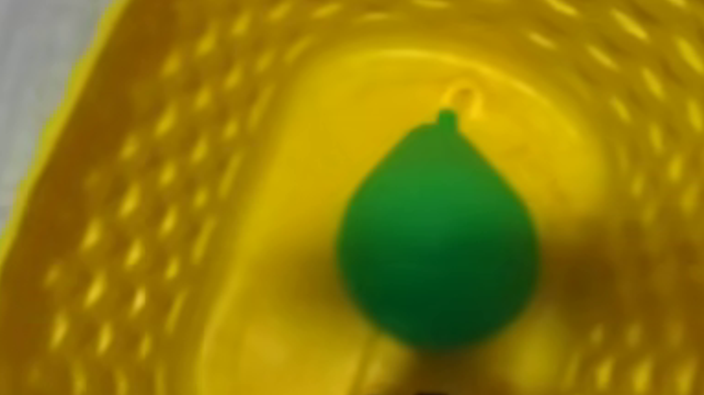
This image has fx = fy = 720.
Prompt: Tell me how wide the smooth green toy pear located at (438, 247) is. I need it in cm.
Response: 7.0 cm, roughly.

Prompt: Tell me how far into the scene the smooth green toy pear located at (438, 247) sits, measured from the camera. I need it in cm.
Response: The smooth green toy pear located at (438, 247) sits about 25.3 cm away.

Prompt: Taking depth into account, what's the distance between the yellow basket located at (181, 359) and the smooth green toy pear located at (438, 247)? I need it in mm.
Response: Roughly 98 mm.

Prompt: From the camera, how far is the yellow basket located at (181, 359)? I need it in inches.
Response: Estimated at 9.1 in.

